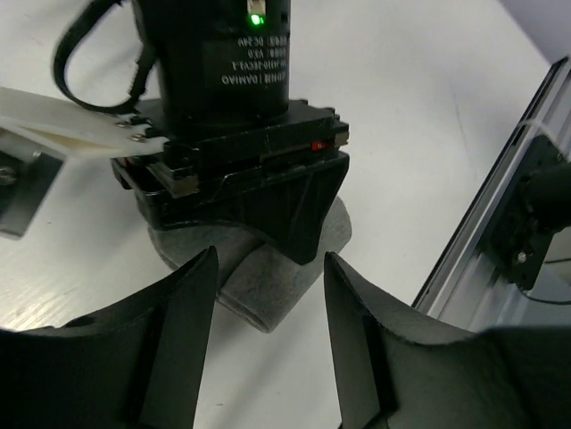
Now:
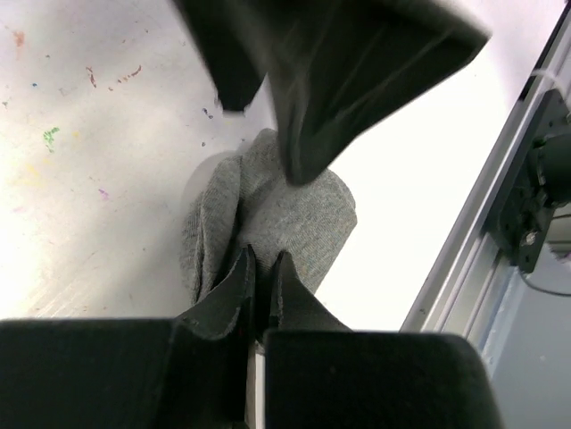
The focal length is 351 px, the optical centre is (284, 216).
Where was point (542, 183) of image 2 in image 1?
[530, 211]
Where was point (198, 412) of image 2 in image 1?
on the gripper
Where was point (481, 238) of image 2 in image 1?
[476, 257]
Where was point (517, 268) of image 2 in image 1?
[514, 285]
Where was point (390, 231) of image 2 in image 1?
[386, 246]
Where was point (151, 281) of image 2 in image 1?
hidden
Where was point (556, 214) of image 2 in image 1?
[555, 240]
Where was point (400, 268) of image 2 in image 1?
[396, 276]
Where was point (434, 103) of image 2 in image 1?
[423, 149]
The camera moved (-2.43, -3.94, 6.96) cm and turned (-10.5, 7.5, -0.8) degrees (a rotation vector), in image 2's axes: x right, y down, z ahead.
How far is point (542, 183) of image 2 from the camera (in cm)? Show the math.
Same point in image 1: (530, 211)
Lens distortion: small
Without the rotation = (530, 211) rotated by (10.5, -7.5, 0.8) degrees = (471, 152)
Parallax in x = 471 − 542 = -71 px
Pixels from centre = 471 − 284 = 187 px
Depth = (focal length × move right − pixels from centre × move ahead) / parallax = (351 × (-2.43) − 187 × 6.96) / (-71) = (-852.93 − 1301.52) / (-71) = -2154.45 / (-71) = 30.3 cm
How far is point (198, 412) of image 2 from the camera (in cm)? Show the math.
Same point in image 1: it moves with the camera, so can't triangulate
Depth ≈ 4.8 cm
